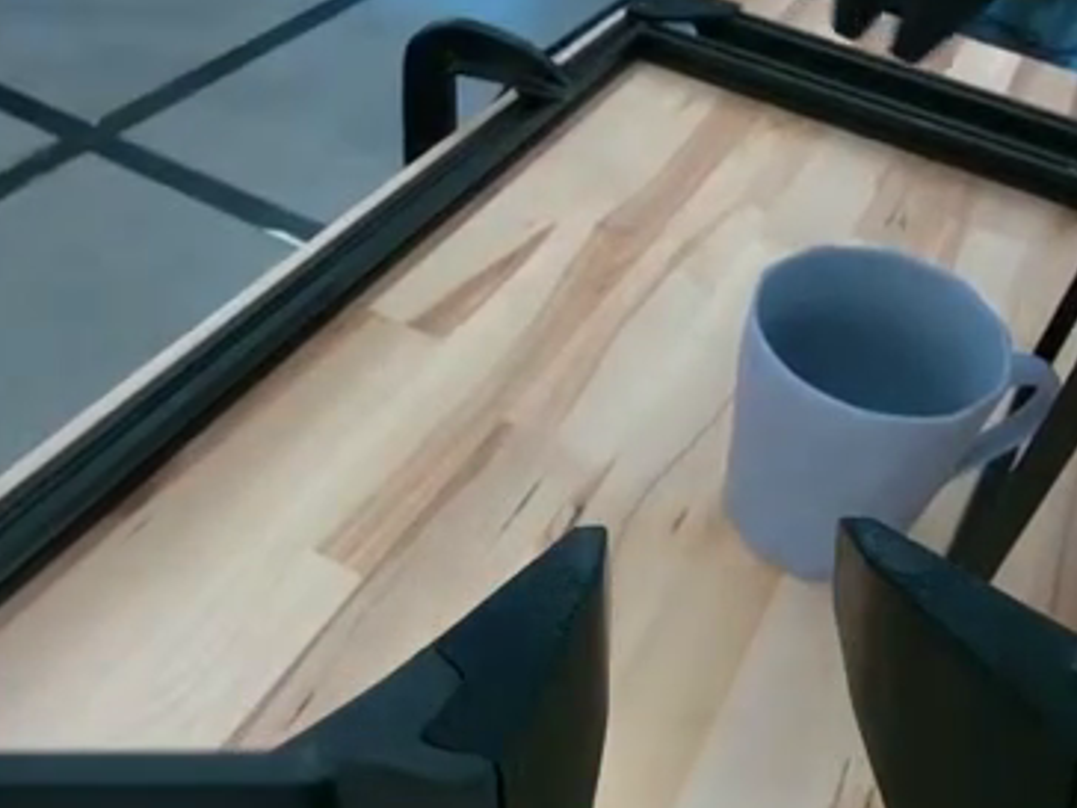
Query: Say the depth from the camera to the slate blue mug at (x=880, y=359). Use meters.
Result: 0.362 m or so.
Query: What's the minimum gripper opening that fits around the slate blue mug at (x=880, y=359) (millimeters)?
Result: 111 mm or so.
